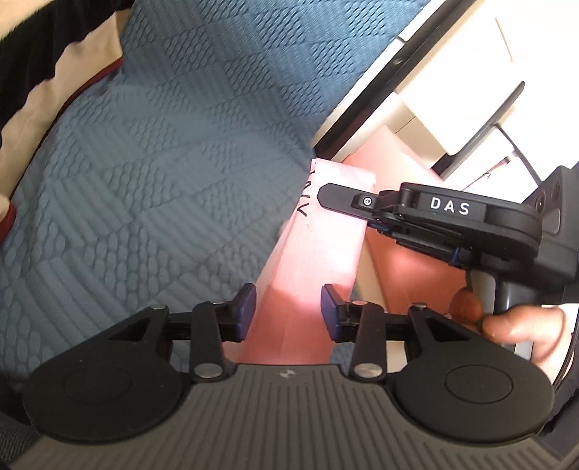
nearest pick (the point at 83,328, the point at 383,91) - the point at 83,328
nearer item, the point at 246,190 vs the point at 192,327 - the point at 192,327
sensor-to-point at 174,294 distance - 19.4 cm
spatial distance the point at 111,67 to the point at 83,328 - 31.4 cm
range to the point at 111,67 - 24.8 cm
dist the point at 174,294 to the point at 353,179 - 16.1 cm
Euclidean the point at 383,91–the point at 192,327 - 45.2 cm
